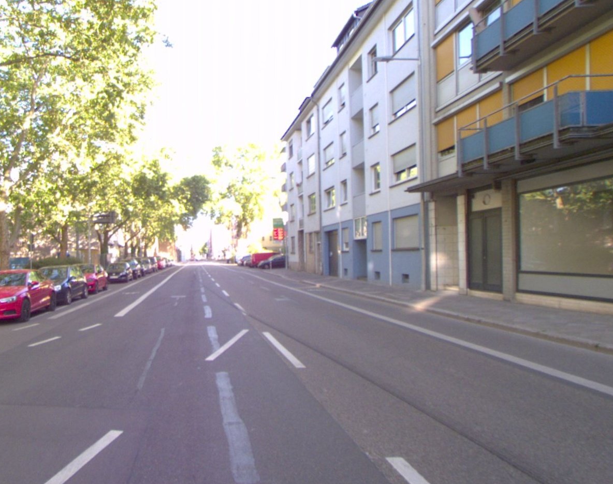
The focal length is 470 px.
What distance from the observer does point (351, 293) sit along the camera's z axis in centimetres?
2048

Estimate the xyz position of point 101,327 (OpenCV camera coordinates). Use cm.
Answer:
(-512, 213, 1080)

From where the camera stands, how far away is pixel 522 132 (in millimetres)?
11991

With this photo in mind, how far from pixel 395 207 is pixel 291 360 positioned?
1533 centimetres

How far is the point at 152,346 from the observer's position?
331 inches

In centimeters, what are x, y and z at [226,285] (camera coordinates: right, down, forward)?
(-462, 239, 2568)

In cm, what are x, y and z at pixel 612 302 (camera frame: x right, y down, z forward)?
(611, 133, 1182)

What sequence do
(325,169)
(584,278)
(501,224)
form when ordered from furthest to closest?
(325,169)
(501,224)
(584,278)

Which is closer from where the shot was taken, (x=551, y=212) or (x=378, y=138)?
(x=551, y=212)

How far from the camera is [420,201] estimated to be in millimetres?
19750

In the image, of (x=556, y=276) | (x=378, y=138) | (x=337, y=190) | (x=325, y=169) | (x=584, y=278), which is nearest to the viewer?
(x=584, y=278)

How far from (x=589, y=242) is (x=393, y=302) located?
5313mm

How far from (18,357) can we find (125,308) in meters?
7.60

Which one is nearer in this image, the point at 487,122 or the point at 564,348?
the point at 564,348

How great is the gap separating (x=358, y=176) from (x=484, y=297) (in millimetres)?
13036

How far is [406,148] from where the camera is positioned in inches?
823

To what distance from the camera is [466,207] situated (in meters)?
16.8

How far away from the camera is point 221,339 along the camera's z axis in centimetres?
926

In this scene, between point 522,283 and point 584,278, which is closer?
point 584,278

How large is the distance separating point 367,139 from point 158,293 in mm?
12864

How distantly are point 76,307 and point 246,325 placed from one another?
322 inches

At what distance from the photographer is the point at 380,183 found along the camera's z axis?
2538 cm

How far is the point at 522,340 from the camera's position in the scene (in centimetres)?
1046
